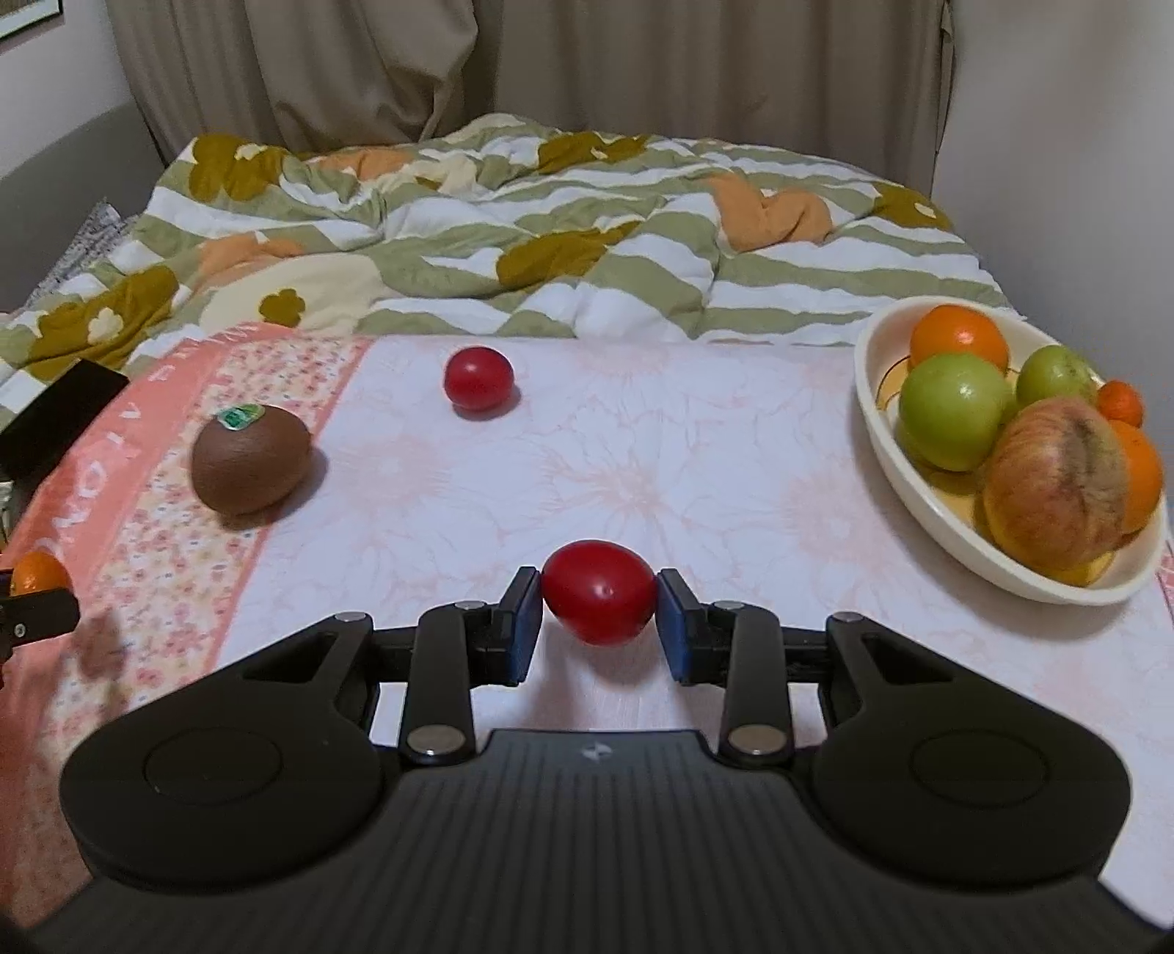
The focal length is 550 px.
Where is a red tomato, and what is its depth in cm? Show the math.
Position in the image: (601, 591)
Edge pixels: (598, 541), (598, 644)
Size in the image = 644 - 541 = 103 px
True size ≈ 2.6 cm
Distance from the camera = focal length · true size / size in the image = 550 · 2.6 / 103 = 13.9 cm
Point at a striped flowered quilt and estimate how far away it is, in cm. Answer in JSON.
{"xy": [499, 227], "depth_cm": 73.6}
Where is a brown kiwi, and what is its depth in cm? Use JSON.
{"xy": [250, 455], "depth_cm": 20.0}
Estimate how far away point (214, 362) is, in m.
0.29
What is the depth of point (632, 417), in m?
0.25
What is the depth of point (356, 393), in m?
0.27
